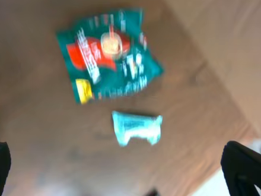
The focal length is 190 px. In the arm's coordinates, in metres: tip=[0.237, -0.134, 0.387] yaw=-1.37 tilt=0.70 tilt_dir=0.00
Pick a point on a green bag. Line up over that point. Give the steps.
Green bag: at (108, 53)
Where the gripper would land: (90, 142)
Offset right in the image ≈ 0.027 m
Offset up in the image ≈ 0.200 m
Image right, in the arm's axes = (cos(yaw), sin(yaw)) = (cos(-1.37), sin(-1.37)) = (0.199, -0.980)
Image up, in the arm's axes = (-sin(yaw), cos(yaw)) = (0.980, 0.199)
Move = offset right × image right + offset up × image up = 0.027 × (0.199, -0.980) + 0.200 × (0.980, 0.199) = (0.201, 0.013) m
New position = tip + move = (0.237, -0.134) + (0.201, 0.013) = (0.438, -0.121) m
Length of the move = √(0.201² + 0.013²) = 0.201 m
Lined up already (within 0.02 m)? 0.201 ≥ 0.02, so no
